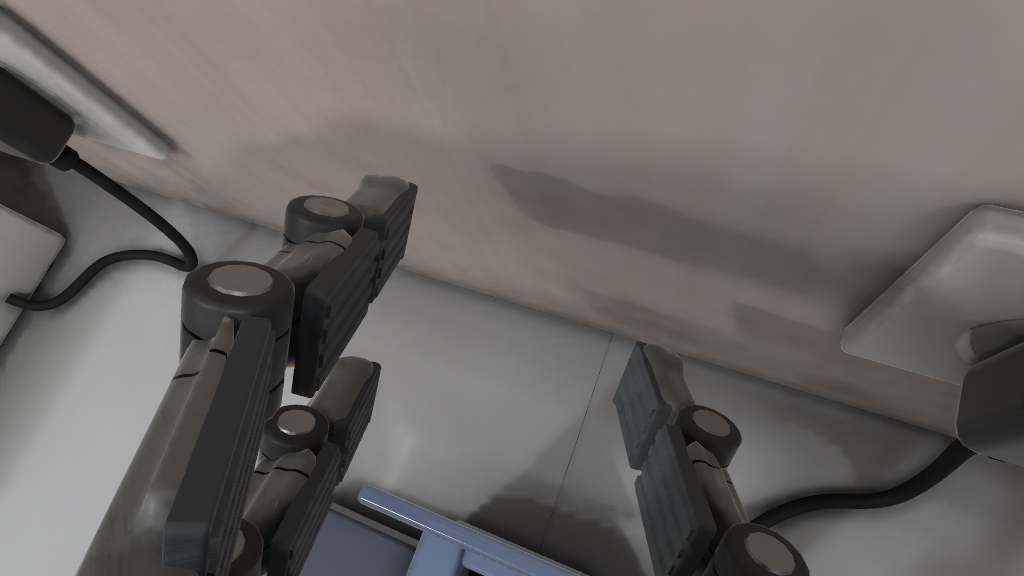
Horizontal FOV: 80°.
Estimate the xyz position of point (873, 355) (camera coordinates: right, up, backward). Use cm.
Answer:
(10.7, -2.0, -18.1)

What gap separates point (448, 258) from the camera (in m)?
0.281

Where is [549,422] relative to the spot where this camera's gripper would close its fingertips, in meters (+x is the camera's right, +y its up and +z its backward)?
(0.019, -0.040, -0.134)

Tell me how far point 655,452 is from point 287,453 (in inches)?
3.22

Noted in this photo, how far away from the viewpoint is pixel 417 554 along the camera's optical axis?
9.23 inches

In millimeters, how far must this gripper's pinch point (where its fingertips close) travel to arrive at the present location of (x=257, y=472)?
60

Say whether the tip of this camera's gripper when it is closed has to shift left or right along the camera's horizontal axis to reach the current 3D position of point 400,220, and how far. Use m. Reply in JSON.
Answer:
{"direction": "left", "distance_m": 0.024}

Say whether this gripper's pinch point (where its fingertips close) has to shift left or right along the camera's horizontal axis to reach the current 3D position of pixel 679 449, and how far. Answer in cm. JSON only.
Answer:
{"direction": "right", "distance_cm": 3.6}

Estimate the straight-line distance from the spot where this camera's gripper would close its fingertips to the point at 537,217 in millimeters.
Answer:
67

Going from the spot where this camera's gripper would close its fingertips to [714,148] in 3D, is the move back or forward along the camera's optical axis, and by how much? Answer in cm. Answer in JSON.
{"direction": "back", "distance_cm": 2.1}

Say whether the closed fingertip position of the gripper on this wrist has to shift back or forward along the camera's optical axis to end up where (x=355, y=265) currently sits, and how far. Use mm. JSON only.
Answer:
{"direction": "back", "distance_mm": 46}

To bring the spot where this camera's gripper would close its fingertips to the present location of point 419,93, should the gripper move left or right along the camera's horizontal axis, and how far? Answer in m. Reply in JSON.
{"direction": "left", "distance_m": 0.022}

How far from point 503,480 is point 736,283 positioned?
14.7 centimetres

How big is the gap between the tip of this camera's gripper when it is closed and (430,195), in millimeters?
89

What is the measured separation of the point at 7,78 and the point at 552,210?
209 mm

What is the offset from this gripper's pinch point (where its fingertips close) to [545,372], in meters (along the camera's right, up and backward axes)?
(0.018, -0.018, -0.143)

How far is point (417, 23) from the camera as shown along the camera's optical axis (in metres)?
0.129

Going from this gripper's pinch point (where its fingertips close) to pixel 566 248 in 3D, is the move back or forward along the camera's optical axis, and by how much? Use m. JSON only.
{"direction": "forward", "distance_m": 0.064}

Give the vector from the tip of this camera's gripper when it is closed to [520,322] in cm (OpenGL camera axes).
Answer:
(0.6, 0.5, -15.4)

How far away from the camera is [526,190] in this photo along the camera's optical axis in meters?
0.184
